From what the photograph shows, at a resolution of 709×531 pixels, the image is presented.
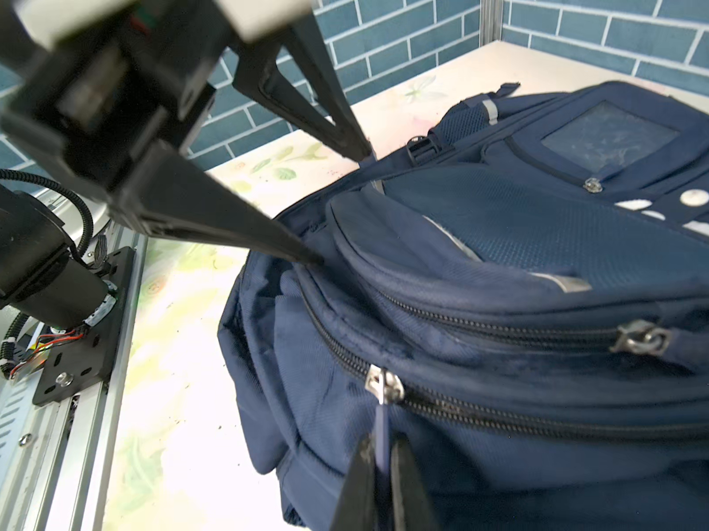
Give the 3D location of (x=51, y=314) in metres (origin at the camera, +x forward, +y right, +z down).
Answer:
(0.325, -0.301, 0.047)

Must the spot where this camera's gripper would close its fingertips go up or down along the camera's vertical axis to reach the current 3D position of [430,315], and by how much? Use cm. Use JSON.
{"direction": "up", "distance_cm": 3.6}

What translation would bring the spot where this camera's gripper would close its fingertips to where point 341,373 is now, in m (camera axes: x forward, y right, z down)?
(0.033, -0.012, -0.011)

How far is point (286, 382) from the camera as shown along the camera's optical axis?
15.2 cm

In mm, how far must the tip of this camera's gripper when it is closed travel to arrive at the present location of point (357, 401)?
23

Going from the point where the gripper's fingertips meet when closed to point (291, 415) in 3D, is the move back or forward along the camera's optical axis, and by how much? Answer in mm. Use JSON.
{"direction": "forward", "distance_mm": 55}

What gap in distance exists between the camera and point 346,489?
7.0 cm

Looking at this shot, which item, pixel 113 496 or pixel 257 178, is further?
pixel 257 178

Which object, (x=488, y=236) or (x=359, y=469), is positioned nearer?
(x=359, y=469)

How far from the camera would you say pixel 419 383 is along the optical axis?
0.10 metres

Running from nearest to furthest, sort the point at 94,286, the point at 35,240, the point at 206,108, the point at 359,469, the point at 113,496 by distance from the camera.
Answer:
the point at 359,469, the point at 206,108, the point at 113,496, the point at 35,240, the point at 94,286

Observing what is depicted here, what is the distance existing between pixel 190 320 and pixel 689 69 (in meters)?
0.68

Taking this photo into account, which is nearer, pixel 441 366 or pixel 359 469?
pixel 359 469

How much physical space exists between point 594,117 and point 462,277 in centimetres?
28.5

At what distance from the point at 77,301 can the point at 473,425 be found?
40.5 cm

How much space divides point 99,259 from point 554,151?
1.807 ft

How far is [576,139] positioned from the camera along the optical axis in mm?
264

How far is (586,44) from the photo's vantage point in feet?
1.56

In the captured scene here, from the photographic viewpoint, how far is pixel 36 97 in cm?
8.7

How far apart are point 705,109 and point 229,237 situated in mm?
534

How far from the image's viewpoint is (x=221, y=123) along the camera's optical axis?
23.23 inches

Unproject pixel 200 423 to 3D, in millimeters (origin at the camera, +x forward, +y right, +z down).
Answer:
(256, -126, 124)

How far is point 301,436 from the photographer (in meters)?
0.14

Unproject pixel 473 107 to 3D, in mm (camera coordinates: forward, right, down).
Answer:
(333, 136, -166)

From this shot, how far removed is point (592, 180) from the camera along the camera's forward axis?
0.23 meters

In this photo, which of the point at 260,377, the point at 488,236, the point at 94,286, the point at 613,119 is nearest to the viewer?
the point at 488,236
